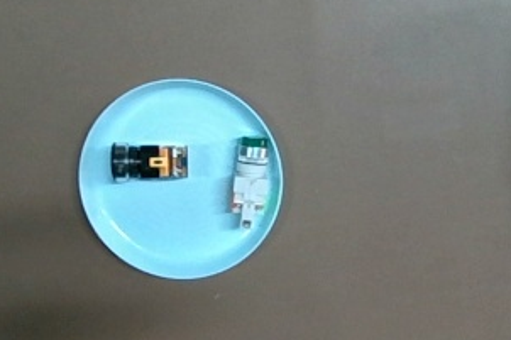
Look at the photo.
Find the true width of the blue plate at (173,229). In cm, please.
18.7
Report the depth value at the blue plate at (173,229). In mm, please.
622
